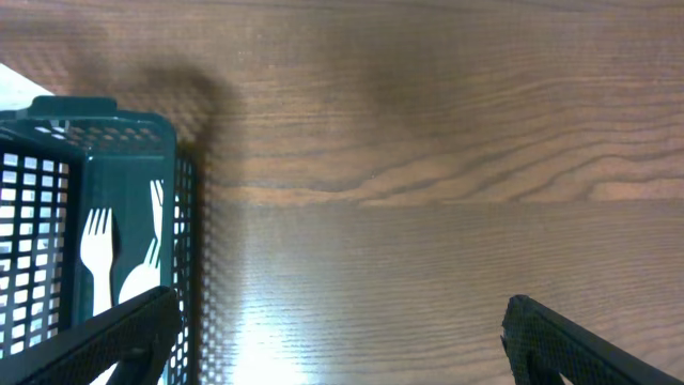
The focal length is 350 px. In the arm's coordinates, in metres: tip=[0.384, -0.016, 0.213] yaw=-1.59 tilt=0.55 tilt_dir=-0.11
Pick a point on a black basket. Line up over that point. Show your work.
Black basket: pixel (87, 151)
Going straight down, the gripper lands at: (326, 258)
Gap right in the image ~ -0.209 m
Gap up in the image ~ 0.092 m
Image right, in the arm's axes = (cos(yaw), sin(yaw)) = (cos(-1.59), sin(-1.59)) = (-0.019, -1.000)
Image up, in the arm's axes = (-sin(yaw), cos(yaw)) = (1.000, -0.019)
Move = gap right * image right + gap up * image up = -0.209 * (-0.019, -1.000) + 0.092 * (1.000, -0.019) = (0.096, 0.207) m
New position = tip + move = (0.384, -0.016) + (0.096, 0.207) = (0.480, 0.191) m
Distance to move = sqrt(0.096**2 + 0.207**2) = 0.228 m
Lined up to begin with (within 0.02 m)? 0.228 >= 0.02, so no
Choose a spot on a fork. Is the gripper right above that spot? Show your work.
Fork: pixel (96, 240)
Going straight down, the gripper lands at: (326, 258)
Gap right in the image ~ -0.200 m
Gap up in the image ~ 0.016 m
Image right, in the arm's axes = (cos(yaw), sin(yaw)) = (cos(-1.59), sin(-1.59)) = (-0.019, -1.000)
Image up, in the arm's axes = (-sin(yaw), cos(yaw)) = (1.000, -0.019)
Move = gap right * image right + gap up * image up = -0.200 * (-0.019, -1.000) + 0.016 * (1.000, -0.019) = (0.020, 0.200) m
New position = tip + move = (0.384, -0.016) + (0.020, 0.200) = (0.404, 0.184) m
Distance to move = sqrt(0.020**2 + 0.200**2) = 0.201 m
Lined up (within 0.02 m)? 0.201 >= 0.02, so no
